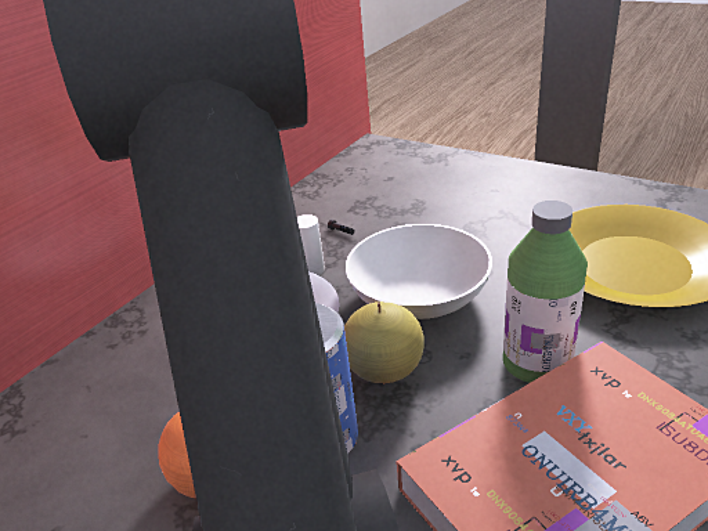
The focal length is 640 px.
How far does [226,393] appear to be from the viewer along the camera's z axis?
22.1 cm

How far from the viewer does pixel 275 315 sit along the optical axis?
0.751ft

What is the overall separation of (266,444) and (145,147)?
114 mm

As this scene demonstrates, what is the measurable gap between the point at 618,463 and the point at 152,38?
39.9 cm

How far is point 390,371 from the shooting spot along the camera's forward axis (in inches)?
21.34

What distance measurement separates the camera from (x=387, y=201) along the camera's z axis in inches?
33.93

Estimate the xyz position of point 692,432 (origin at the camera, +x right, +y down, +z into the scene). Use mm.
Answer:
(246, 121, 457)

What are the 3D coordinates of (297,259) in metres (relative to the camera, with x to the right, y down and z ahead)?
(-0.021, -0.002, 0.245)

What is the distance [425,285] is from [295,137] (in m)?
0.336

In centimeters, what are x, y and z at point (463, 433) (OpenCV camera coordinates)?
(8.3, 12.7, 47.6)

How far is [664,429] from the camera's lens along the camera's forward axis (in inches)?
18.17

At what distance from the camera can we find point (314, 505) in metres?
0.225

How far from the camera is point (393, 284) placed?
0.696m

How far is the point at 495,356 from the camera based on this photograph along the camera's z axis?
1.944ft

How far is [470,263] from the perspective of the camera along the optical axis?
684mm

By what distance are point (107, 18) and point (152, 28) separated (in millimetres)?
15

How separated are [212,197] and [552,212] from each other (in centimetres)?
33.5
